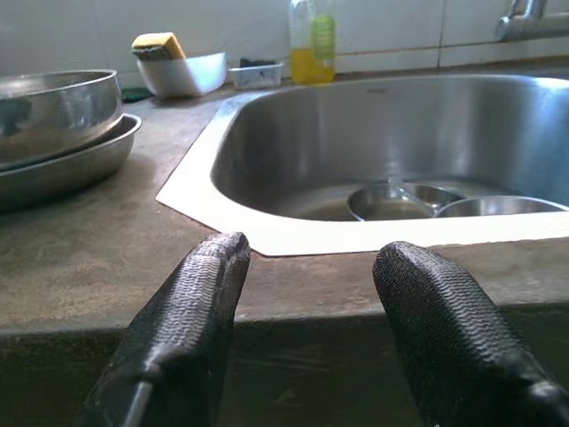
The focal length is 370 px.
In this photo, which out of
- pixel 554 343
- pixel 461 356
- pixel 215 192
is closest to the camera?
pixel 461 356

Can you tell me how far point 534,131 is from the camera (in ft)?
1.67

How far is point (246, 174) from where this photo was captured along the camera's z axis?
1.420 ft

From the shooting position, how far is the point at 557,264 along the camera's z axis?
0.460 ft

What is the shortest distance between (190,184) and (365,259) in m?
0.14

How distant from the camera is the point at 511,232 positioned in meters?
0.16

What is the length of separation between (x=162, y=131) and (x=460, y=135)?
1.510 feet

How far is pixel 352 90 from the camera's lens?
581mm

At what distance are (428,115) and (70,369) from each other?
591 mm

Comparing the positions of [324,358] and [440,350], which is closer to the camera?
[440,350]

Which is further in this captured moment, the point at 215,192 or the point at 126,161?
the point at 126,161

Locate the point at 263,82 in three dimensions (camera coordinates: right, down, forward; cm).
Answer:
(-3.1, -20.3, 56.1)

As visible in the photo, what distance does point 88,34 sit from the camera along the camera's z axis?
2.000 feet

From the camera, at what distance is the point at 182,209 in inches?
8.32

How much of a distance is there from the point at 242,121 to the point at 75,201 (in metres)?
0.25

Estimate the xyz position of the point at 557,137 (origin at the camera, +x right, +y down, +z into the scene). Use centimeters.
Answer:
(36.6, -10.1, 48.0)

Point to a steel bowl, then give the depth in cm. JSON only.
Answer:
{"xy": [402, 202], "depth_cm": 56.8}

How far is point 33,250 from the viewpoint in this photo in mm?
185
